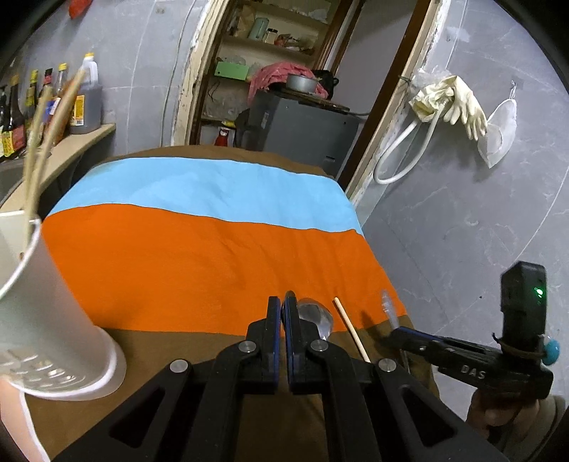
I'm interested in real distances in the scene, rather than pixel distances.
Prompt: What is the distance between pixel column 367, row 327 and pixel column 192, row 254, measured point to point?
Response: 21.0 centimetres

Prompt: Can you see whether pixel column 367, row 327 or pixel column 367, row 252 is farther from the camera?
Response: pixel column 367, row 252

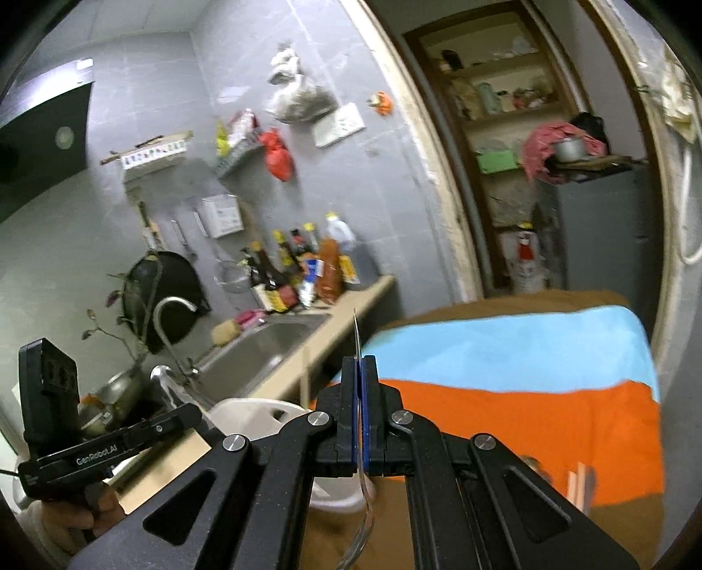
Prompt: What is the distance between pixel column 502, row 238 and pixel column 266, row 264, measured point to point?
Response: 167.7 centimetres

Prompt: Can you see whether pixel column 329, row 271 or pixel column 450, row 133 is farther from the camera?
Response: pixel column 450, row 133

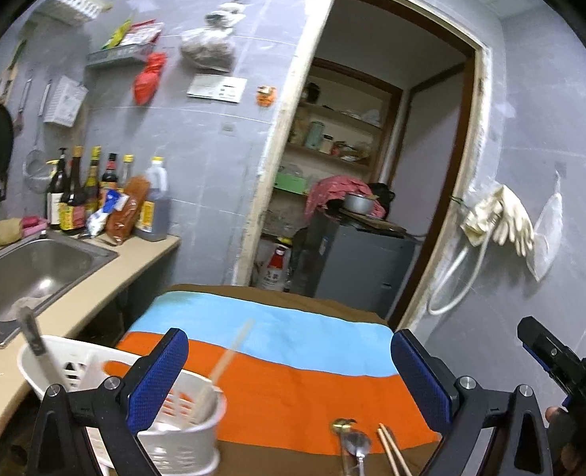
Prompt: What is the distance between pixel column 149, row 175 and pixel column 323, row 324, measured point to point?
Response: 63.2 centimetres

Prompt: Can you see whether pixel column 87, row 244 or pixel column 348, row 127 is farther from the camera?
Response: pixel column 348, row 127

